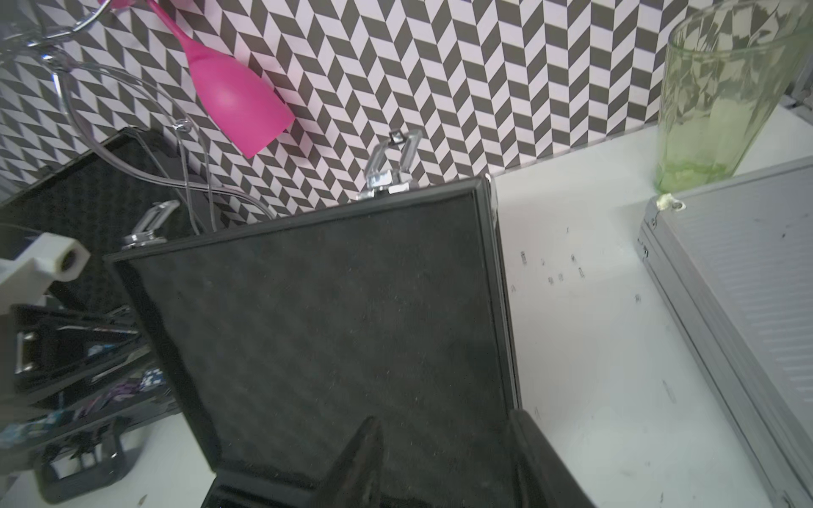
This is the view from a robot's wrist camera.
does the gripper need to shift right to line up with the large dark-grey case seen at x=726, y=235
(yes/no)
Yes.
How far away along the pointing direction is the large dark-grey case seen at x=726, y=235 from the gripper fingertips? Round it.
Looking down the gripper's axis, the fingertips are behind the large dark-grey case seen at x=726, y=235 by 0.12 m.
